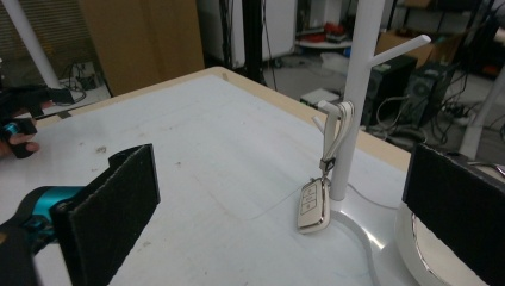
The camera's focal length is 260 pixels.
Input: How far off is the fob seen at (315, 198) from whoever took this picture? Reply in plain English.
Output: The photo places the fob seen at (315, 198) at a depth of 315 mm.
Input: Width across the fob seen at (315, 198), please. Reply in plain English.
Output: Width-wise, the fob seen at (315, 198) comes in at 37 mm.
